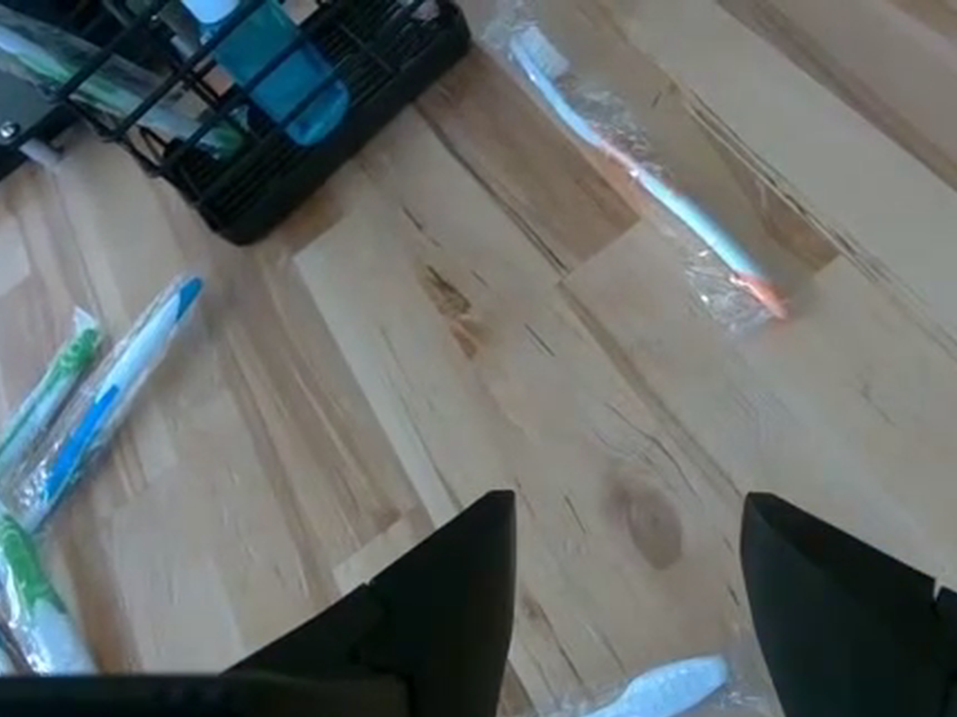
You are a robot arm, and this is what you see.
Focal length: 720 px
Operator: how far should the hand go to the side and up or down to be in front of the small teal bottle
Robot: 5.2 inches left, 3.3 inches up.
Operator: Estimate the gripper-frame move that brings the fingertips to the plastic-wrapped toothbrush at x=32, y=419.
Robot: 10.6 inches left, 2.6 inches down, 8.6 inches forward.
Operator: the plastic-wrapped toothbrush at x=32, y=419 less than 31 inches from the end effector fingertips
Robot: Yes.
